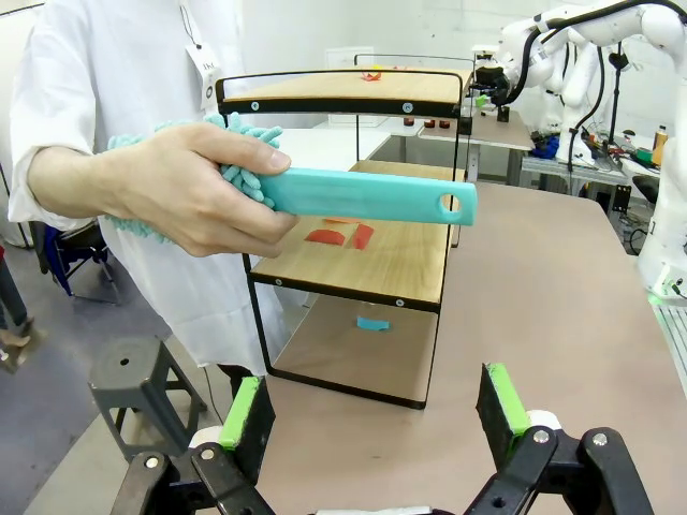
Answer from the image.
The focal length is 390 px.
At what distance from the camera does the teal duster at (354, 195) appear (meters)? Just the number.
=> 0.215
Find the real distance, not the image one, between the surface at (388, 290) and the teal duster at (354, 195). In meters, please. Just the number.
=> 0.174
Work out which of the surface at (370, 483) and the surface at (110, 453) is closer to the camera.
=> surface at (370, 483)
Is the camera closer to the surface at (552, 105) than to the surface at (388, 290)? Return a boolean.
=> false
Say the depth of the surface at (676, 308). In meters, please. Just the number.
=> 0.744
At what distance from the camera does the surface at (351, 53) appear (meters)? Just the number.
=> 1.894
